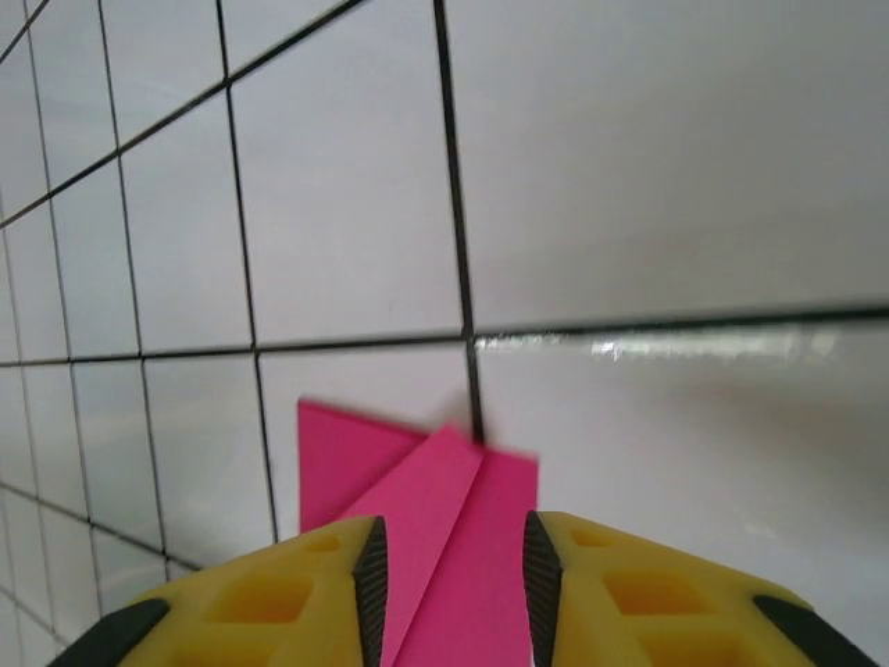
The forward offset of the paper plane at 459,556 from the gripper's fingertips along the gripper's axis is 0.042 meters.
